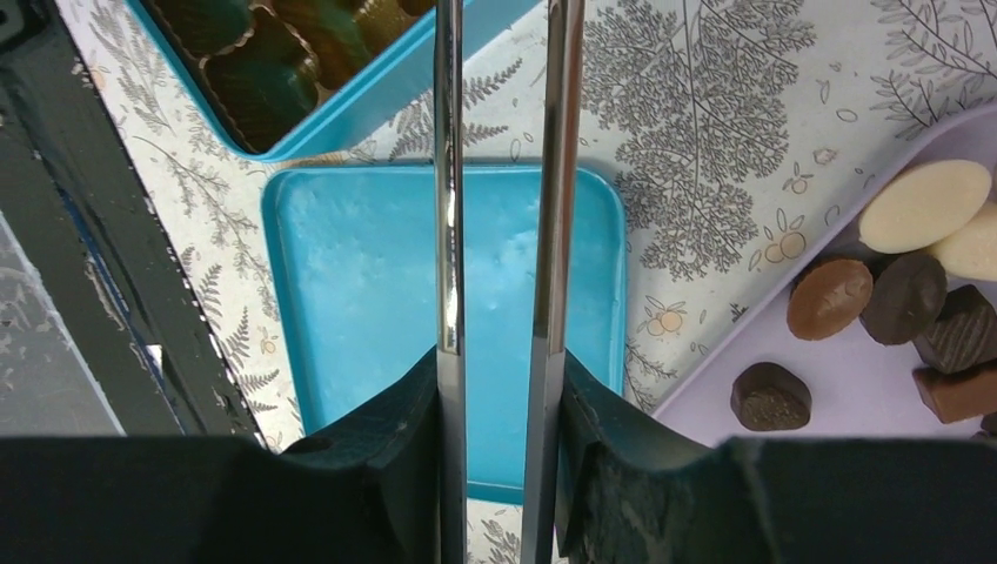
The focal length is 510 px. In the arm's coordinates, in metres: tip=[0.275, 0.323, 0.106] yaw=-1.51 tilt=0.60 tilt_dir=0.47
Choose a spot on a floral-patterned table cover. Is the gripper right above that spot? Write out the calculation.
Floral-patterned table cover: at (756, 99)
Where the gripper would land: (557, 261)
Gap right in the picture ~ 0.076 m
Gap up in the picture ~ 0.070 m
Picture right, in the arm's axes = (cos(yaw), sin(yaw)) = (cos(-1.51), sin(-1.51)) = (0.061, -0.998)
Picture up, in the arm's axes = (-sin(yaw), cos(yaw)) = (0.998, 0.061)
Move = gap right * picture right + gap up * picture up = 0.076 * (0.061, -0.998) + 0.070 * (0.998, 0.061) = (0.074, -0.072) m
Goal = tip + move = (0.275, 0.323) + (0.074, -0.072) = (0.349, 0.251) m
Length of the move = sqrt(0.074**2 + (-0.072)**2) = 0.103 m
Lined up (within 0.02 m)? 0.103 >= 0.02, so no
